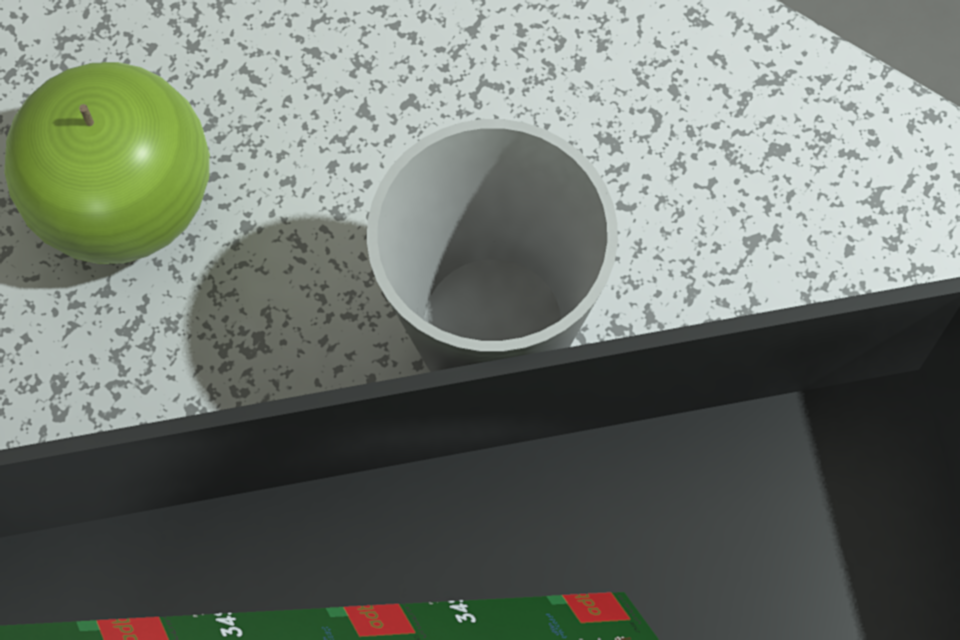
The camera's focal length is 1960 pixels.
(1) Measure point x=876, y=462 to the cup at pixel x=491, y=241, straight line. Use mm. Roughly is fine. Answer in JSON.
Solution: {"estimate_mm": 141}
(2) Point x=416, y=157 is how far from the camera (mm)? Roughly is fine. Answer in JSON.
Solution: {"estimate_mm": 573}
(3) Distance of the cup at pixel x=491, y=241 from the lens (mm)? Roughly is fine. Answer in JSON.
Solution: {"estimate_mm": 633}
(4) How far from the camera would you say point x=506, y=397 is (mm)? Roughly is fine. Answer in JSON.
Solution: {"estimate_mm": 576}
(5) How far do you reckon point x=91, y=122 is from point x=523, y=484 (mm)? Roughly is fine. Answer in JSON.
Solution: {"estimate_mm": 174}
(6) So how far away from us is point x=876, y=462 in this picture (mm)? Roughly is fine. Answer in JSON.
Solution: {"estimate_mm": 620}
(7) the depth at point x=411, y=140 (mm)? Roughly is fine. Answer in JSON.
Solution: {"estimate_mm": 663}
